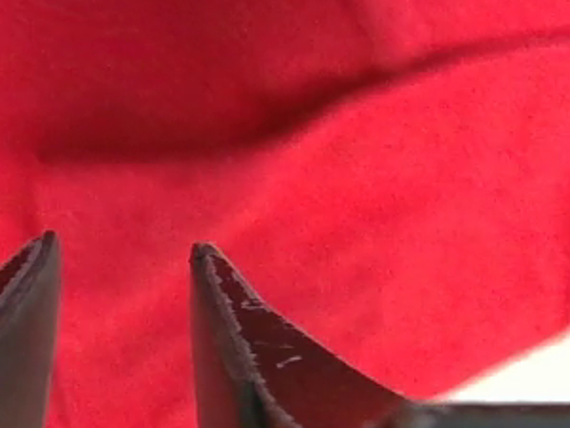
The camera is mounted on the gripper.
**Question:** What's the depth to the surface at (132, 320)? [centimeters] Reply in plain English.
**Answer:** The depth of the surface at (132, 320) is 20.4 cm.

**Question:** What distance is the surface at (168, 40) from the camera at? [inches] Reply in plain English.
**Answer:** Measured from the camera, the surface at (168, 40) is 6.1 in away.

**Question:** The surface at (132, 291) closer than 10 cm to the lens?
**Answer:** no

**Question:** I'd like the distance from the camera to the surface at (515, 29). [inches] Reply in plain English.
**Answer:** Seen from the camera, the surface at (515, 29) lies at a depth of 7.8 in.

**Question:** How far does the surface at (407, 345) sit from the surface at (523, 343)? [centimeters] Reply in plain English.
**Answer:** Between the surface at (523, 343) and the surface at (407, 345), the distance is 5.0 cm.

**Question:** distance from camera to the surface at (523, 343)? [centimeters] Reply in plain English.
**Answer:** The distance between the lens and the surface at (523, 343) is 29.0 cm.

